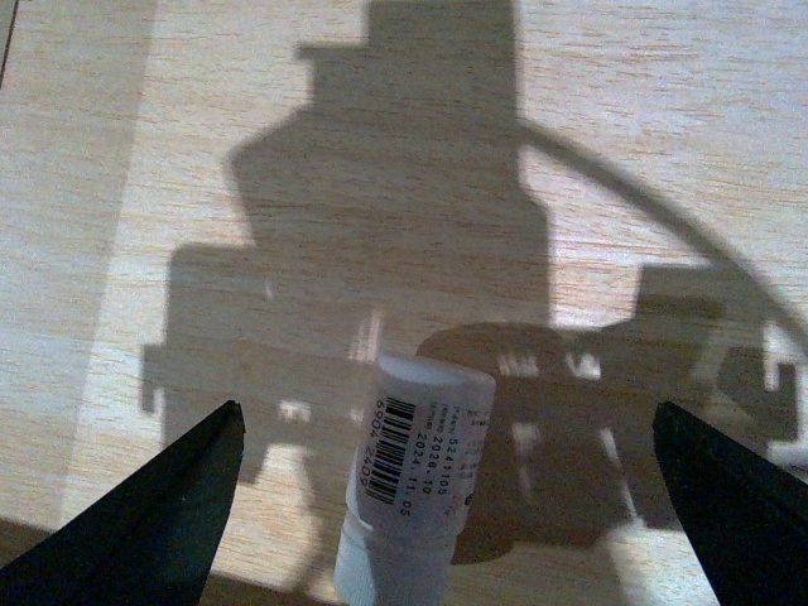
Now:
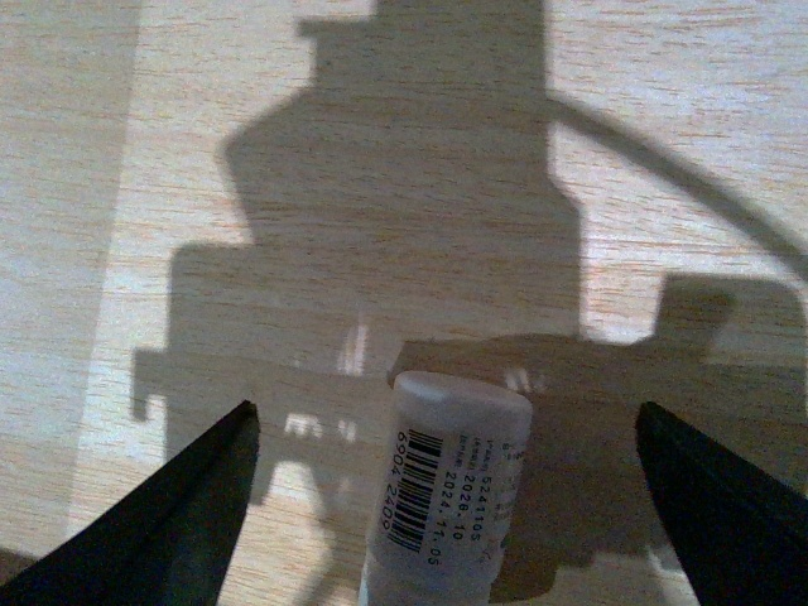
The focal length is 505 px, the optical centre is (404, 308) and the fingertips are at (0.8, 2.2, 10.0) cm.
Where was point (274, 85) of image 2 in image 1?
[274, 95]
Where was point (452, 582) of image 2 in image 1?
[421, 532]
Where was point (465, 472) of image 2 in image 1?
[434, 434]
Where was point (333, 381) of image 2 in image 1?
[321, 363]
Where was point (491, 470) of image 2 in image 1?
[458, 433]
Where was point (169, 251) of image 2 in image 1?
[172, 242]
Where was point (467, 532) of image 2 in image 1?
[435, 487]
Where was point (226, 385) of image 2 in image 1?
[221, 365]
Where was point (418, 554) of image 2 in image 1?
[392, 506]
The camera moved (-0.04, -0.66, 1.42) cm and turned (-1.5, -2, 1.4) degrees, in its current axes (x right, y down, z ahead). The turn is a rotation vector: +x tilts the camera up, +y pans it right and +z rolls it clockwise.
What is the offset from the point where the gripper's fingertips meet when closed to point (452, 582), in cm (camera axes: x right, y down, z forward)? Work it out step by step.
Match in image 1: (421, 532)
Lens distortion: small
Corrected for the turn = (421, 532) rotated by (1.5, 2, -1.4) degrees = (444, 516)
Shift in y = 516 - 582 = -66 px
Pixels from centre = 516 - 308 = 208 px
Depth = (focal length * move down - pixels from centre * move ahead) / shift = (505 * (-0.66) - 208 * 1.42) / (-66) = (-333.3 - 295.36) / (-66) = -628.66 / (-66) = 9.5 cm
Right of the camera = (x - centre x) * depth / focal length = (452 - 404) * 9.5 / 505 = 0.9 cm
Down from the camera = (y - centre y) * depth / focal length = (582 - 308) * 9.5 / 505 = 5.2 cm
Offset = (right, down, depth) - fingertips = (0.9, 5.2, 9.5) - (0.8, 2.2, 10.0) = (0.1, 3.0, -0.5) cm
Between the fingers? no
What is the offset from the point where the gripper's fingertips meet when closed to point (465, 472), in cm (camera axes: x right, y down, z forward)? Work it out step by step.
Match in image 1: (434, 434)
Lens distortion: small
Corrected for the turn = (434, 434) rotated by (1.5, 2, -1.4) degrees = (454, 419)
Shift in y = 419 - 472 = -53 px
Pixels from centre = 419 - 308 = 111 px
Depth = (focal length * move down - pixels from centre * move ahead) / shift = (505 * (-0.66) - 111 * 1.42) / (-53) = (-333.3 - 157.62) / (-53) = -490.92 / (-53) = 9.3 cm
Right of the camera = (x - centre x) * depth / focal length = (465 - 404) * 9.3 / 505 = 1.1 cm
Down from the camera = (y - centre y) * depth / focal length = (472 - 308) * 9.3 / 505 = 3.0 cm
Offset = (right, down, depth) - fingertips = (1.1, 3.0, 9.3) - (0.8, 2.2, 10.0) = (0.3, 0.8, -0.7) cm
Between the fingers? yes
